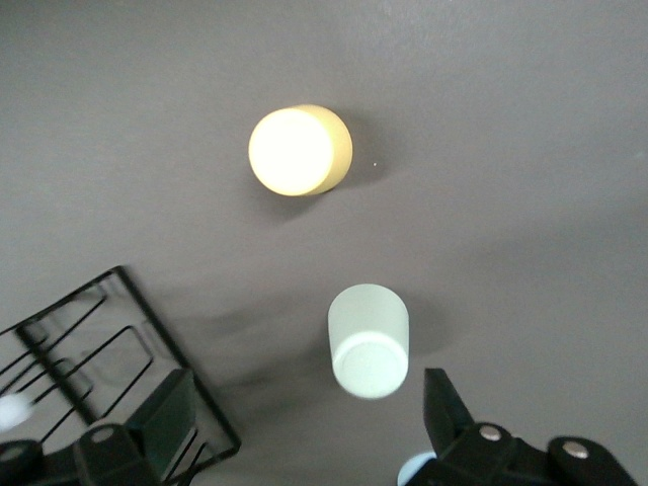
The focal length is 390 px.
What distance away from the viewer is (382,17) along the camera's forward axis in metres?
0.312

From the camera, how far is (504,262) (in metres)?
0.355

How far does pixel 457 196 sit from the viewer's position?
0.343m

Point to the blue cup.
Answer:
(415, 471)

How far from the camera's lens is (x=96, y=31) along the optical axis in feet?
1.071

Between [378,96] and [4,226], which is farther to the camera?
[4,226]

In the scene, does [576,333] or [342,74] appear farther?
[576,333]

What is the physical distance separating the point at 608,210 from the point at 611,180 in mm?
25

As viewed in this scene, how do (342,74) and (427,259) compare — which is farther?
(427,259)

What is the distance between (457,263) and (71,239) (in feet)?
1.197

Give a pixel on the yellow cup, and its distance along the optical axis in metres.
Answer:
(300, 151), 0.258 metres

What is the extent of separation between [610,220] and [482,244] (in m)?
0.111

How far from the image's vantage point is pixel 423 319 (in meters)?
0.372

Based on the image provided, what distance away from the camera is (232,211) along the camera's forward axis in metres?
0.357

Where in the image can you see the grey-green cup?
[369, 339]

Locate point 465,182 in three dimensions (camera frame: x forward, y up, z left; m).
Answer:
(0.339, 0.054, -0.120)

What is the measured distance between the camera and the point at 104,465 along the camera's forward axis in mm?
92

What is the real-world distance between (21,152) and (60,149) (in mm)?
37

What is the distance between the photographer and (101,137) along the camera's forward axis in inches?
13.67

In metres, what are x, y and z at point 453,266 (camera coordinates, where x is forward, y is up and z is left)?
(0.358, -0.020, -0.116)
